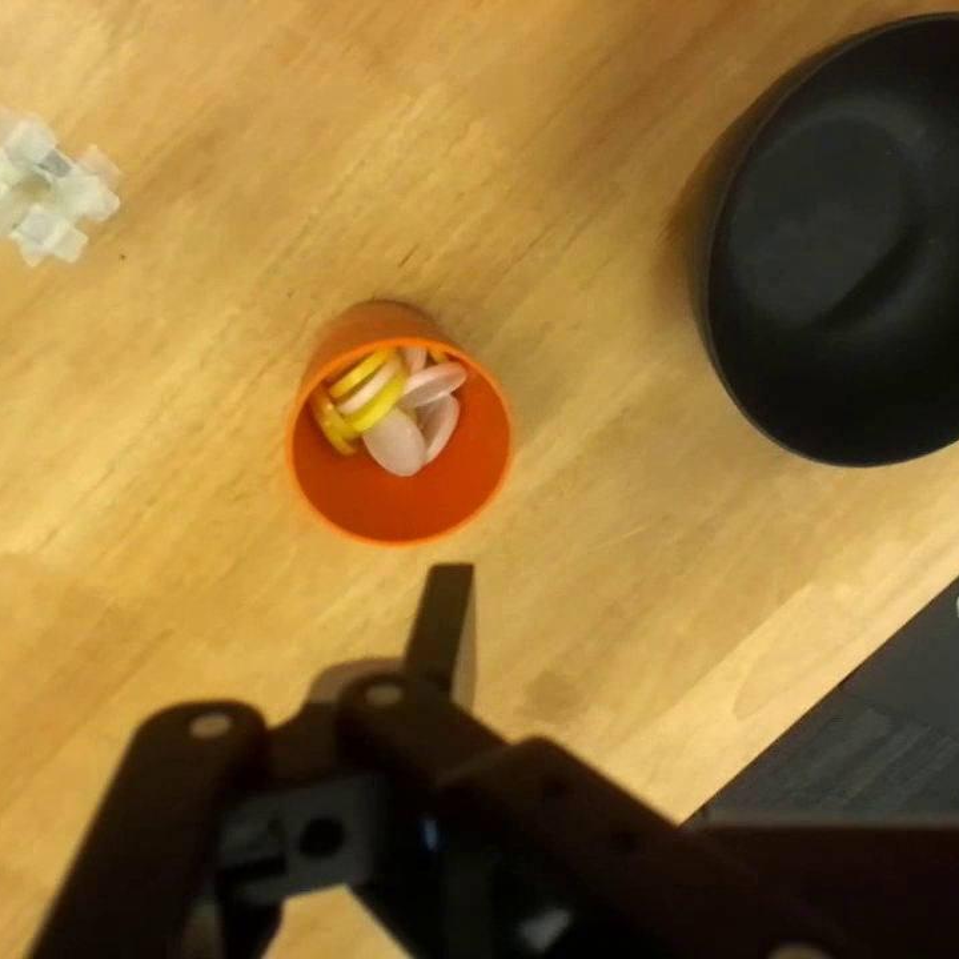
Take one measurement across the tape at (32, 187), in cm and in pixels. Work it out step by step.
Actual size ≈ 4.0 cm
Edge pixels: (2, 240), (59, 145)
Size in the image = √((59 - 2)² + (240 - 145)²) = 111 px
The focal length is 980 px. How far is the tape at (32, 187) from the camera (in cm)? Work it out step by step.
Distance from the camera = focal length · actual size / size in the image = 980 · 4.0 / 111 = 35.3 cm
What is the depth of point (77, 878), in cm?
8.7
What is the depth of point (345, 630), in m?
0.461
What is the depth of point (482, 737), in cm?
10.8
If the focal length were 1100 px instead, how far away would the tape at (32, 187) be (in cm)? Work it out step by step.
Distance from the camera = focal length · actual size / size in the image = 1100 · 4.0 / 111 = 39.6 cm
